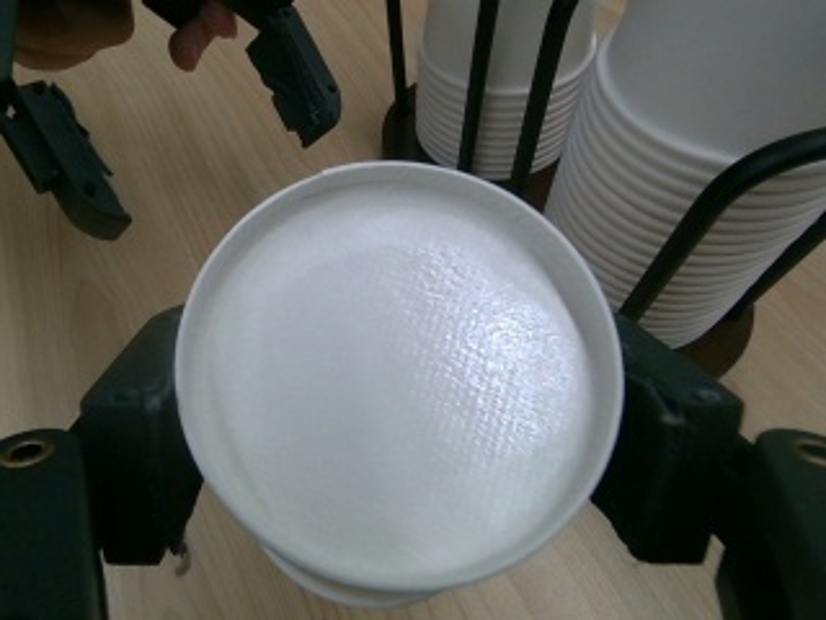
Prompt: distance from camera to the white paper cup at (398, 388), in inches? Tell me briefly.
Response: In camera coordinates, the white paper cup at (398, 388) has a depth of 2.9 inches.

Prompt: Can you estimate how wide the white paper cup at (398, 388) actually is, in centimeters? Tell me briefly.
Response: The physical width of the white paper cup at (398, 388) comes out to 5.7 centimeters.

